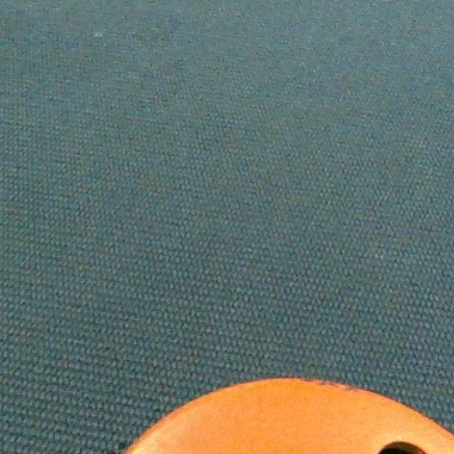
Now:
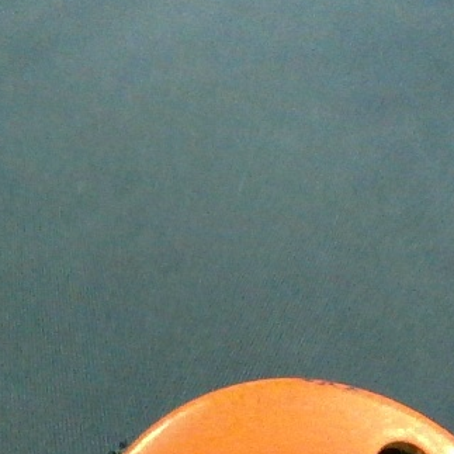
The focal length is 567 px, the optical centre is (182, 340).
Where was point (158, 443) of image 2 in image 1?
moved
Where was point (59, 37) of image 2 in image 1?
out of view
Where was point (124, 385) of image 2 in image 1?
[161, 279]
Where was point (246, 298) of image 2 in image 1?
[328, 172]
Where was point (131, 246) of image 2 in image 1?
[171, 97]
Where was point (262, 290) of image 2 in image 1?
[349, 163]
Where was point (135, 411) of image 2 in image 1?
[177, 315]
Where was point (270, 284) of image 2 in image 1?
[360, 156]
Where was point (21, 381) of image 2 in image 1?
[19, 266]
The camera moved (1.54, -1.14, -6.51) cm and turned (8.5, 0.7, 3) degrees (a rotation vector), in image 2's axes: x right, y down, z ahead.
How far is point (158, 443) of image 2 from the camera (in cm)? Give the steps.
Same point in image 1: it moved, so can't triangulate
Depth by eye ~ 6.9 cm
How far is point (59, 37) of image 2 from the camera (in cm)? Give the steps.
Same point in image 1: out of view, so can't triangulate
Depth by eye ~ 47.4 cm
